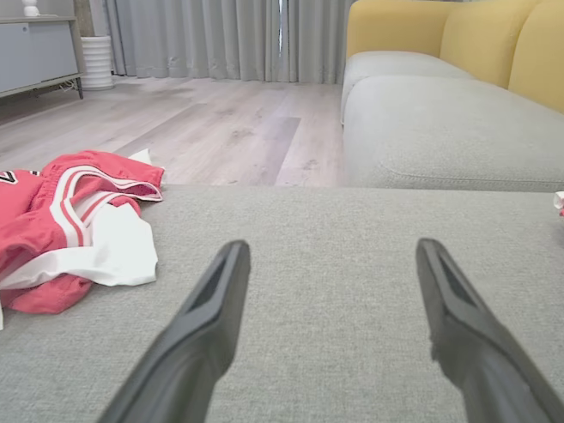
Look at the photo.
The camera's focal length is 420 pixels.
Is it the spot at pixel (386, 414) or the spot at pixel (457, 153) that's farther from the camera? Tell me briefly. The spot at pixel (457, 153), it's more distant.
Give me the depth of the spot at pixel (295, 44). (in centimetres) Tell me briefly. It's 358 centimetres away.
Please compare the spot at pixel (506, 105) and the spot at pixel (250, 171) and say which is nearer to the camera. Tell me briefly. The spot at pixel (506, 105).
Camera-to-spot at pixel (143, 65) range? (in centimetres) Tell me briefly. 381 centimetres from the camera.
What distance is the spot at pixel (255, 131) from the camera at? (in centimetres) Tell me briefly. The camera is 217 centimetres from the spot at pixel (255, 131).
